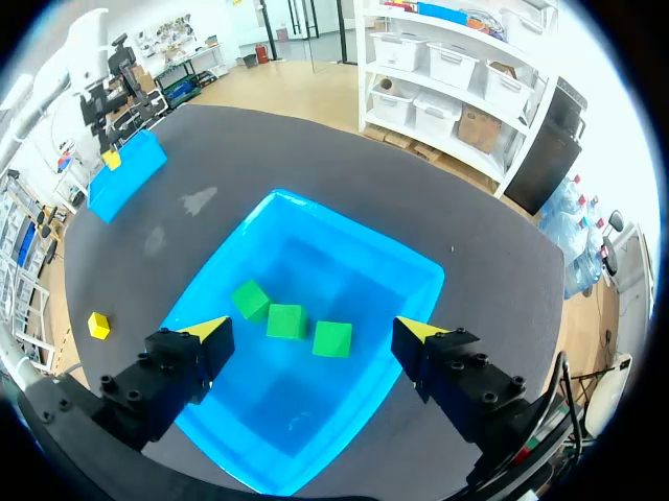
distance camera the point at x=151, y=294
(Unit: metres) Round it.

0.24 m

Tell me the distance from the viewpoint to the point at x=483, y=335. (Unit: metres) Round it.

0.18 m

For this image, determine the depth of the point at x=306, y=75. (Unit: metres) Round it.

2.24 m

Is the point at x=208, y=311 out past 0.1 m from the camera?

yes

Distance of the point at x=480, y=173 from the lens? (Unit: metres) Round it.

1.18 m

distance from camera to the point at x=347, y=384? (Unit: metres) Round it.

0.17 m

